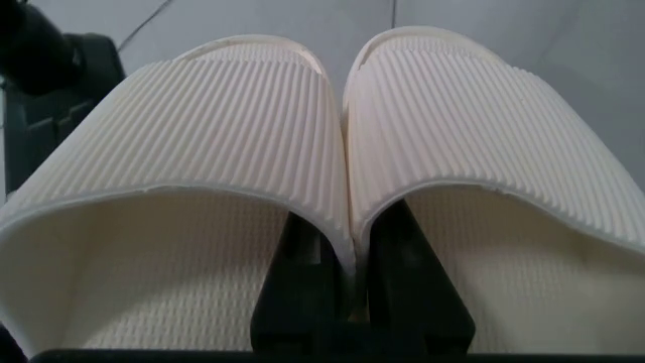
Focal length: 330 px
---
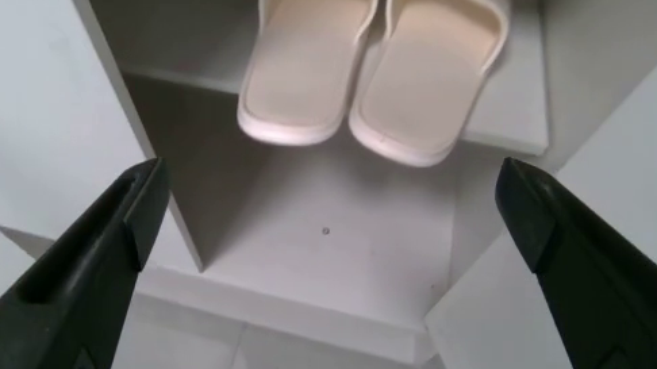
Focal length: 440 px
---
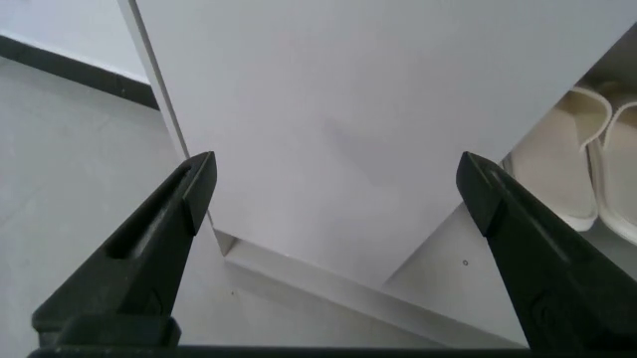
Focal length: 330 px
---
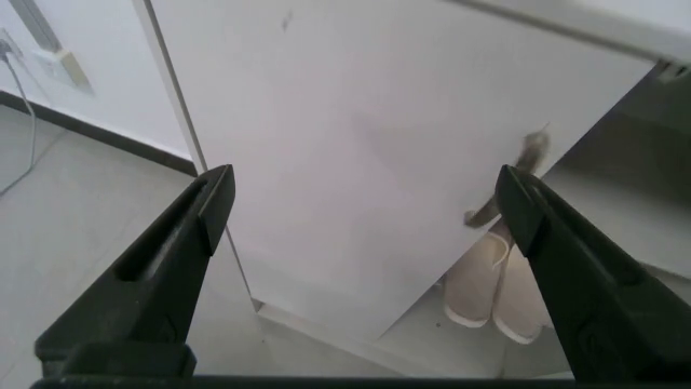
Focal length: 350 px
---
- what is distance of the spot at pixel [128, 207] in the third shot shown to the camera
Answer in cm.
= 56.7
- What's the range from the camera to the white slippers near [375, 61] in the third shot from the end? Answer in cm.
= 31.2
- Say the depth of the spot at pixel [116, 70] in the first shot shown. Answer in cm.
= 39.8
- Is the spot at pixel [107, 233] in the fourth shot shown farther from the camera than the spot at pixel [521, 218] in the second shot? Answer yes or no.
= yes
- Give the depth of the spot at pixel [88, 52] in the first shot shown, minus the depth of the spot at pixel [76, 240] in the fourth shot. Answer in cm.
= -34.2
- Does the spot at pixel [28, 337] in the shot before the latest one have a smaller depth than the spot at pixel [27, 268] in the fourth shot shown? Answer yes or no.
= yes
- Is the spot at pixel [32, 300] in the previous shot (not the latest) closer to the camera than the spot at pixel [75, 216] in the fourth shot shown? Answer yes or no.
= yes
